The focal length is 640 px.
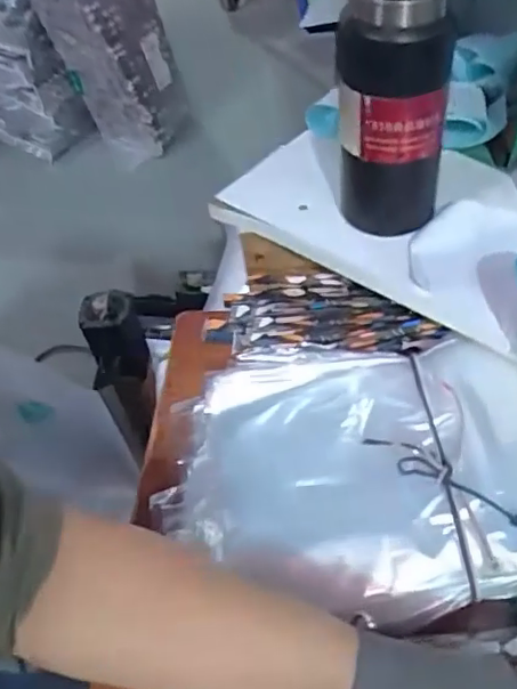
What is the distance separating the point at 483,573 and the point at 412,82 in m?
0.336

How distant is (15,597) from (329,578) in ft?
0.611

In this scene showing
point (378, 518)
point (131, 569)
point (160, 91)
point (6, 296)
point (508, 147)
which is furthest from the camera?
point (6, 296)

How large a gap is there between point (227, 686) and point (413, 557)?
0.145 metres

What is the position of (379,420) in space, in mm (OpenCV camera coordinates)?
(91, 57, 475)

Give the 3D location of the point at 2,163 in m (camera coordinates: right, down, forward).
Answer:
(-0.668, -0.481, 1.802)

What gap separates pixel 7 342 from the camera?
6.165 ft

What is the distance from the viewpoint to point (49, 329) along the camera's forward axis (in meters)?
1.845

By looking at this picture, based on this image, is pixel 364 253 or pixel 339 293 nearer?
pixel 364 253

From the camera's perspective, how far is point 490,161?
591mm

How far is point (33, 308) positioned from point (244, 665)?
1.641 metres

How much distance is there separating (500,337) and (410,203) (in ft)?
0.457

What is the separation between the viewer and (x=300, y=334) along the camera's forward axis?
57.7 centimetres

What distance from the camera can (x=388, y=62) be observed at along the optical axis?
0.428 meters

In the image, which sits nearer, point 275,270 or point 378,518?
point 378,518

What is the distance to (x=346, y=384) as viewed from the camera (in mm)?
506

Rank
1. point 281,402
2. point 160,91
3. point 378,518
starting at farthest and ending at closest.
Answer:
point 160,91, point 281,402, point 378,518

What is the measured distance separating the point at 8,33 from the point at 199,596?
1.631 meters

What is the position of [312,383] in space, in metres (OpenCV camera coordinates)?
(0.044, 0.031, 0.512)

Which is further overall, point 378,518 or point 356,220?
point 356,220

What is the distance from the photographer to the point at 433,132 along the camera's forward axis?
463 millimetres

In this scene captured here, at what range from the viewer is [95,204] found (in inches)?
66.93

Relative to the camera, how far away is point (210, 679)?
1.117ft
